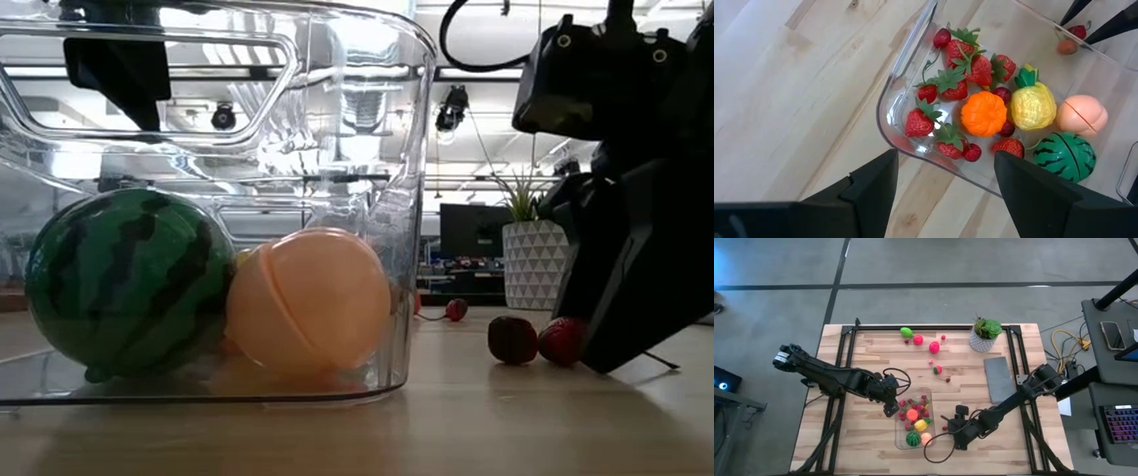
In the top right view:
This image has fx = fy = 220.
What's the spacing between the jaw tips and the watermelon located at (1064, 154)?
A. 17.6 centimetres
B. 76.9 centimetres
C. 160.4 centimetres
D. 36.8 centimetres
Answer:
A
